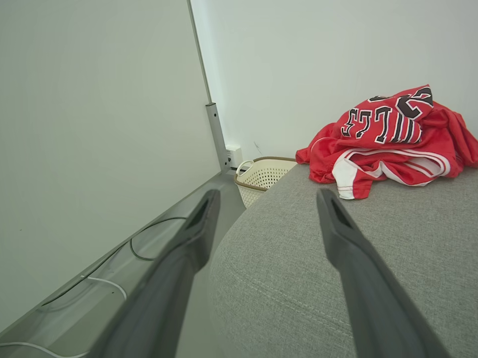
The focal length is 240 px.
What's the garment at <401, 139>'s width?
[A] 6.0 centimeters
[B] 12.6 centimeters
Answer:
B
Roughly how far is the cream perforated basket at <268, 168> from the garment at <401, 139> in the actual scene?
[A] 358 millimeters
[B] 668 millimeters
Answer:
B
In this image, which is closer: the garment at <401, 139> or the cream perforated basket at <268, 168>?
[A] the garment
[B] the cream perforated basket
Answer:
A
